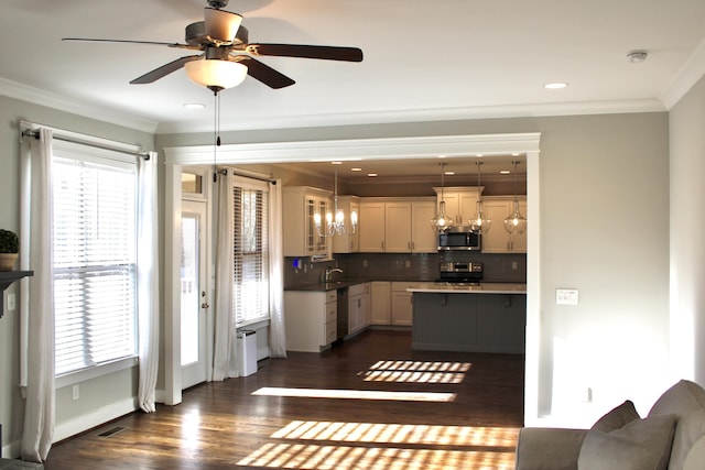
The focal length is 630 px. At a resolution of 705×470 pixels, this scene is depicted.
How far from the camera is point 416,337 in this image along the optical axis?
357 inches

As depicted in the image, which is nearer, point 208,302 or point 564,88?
point 564,88

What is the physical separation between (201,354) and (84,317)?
6.31ft

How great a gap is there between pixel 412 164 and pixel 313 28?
6211 mm

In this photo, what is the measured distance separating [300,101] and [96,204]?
192 cm

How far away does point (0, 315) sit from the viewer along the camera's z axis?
413cm

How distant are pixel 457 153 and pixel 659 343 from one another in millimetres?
2208

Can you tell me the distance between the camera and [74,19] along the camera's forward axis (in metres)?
3.14

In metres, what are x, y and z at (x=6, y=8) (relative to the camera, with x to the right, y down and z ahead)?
(-1.63, -1.07, 2.97)

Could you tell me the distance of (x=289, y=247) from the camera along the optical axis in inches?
353

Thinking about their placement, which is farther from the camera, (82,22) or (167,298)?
(167,298)

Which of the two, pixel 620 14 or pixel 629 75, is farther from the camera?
pixel 629 75

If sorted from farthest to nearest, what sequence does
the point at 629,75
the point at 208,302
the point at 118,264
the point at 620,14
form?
the point at 208,302, the point at 118,264, the point at 629,75, the point at 620,14

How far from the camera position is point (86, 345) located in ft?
17.1

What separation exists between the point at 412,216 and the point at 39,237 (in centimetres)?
749

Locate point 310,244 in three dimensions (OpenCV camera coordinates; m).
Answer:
(-0.62, 0.15, 9.23)

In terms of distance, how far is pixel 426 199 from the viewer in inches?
439

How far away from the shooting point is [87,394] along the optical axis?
525cm

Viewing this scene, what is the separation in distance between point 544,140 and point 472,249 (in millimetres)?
5791

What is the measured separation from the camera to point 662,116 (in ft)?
16.2

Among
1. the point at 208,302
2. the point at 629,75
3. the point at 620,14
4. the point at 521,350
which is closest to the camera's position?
the point at 620,14

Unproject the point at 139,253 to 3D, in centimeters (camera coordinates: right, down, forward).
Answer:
(-194, 17, 575)

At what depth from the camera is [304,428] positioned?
207 inches
